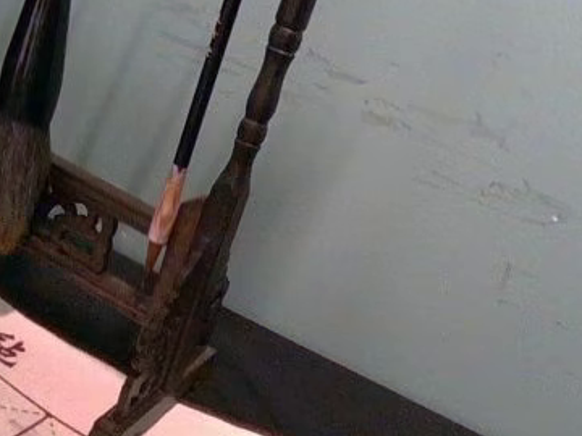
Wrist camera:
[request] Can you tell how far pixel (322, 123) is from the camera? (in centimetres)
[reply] About 39.3 centimetres
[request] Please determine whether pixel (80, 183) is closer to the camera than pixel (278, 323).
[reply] Yes
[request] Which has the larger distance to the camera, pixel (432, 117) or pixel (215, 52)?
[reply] Pixel (432, 117)
